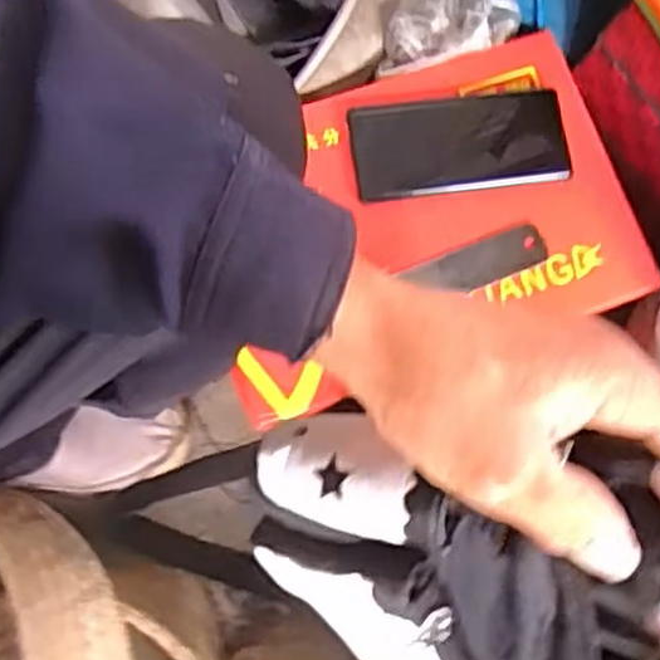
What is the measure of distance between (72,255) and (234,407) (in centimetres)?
47.4

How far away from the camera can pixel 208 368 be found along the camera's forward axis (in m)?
0.44

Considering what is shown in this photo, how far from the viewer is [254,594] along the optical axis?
2.350ft

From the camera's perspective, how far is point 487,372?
11.37 inches

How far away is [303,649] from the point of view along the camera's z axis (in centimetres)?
66.7

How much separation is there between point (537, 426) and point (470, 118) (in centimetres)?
40.8

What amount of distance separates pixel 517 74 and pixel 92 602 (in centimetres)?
48.4

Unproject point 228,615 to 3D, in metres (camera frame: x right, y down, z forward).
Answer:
(-0.078, 0.215, 0.705)

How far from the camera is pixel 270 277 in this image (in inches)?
11.59

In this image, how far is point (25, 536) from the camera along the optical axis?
0.60 m

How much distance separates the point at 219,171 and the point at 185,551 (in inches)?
18.88

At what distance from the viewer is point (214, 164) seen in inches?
11.51

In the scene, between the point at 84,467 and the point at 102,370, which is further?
the point at 84,467

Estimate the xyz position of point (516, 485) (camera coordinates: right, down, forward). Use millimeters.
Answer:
(56, 47, 279)

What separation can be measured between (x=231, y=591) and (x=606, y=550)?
0.46 meters

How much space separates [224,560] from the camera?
715 mm

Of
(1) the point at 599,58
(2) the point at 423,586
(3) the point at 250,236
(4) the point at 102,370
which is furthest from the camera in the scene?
(1) the point at 599,58

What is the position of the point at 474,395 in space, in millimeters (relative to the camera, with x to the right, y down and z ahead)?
(45, 20, 285)

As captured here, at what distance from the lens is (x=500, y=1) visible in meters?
0.65

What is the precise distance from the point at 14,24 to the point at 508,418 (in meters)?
0.21

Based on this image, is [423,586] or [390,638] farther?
[390,638]

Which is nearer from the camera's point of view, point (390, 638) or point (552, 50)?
point (390, 638)

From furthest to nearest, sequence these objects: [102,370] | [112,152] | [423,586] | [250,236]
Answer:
[102,370]
[423,586]
[250,236]
[112,152]
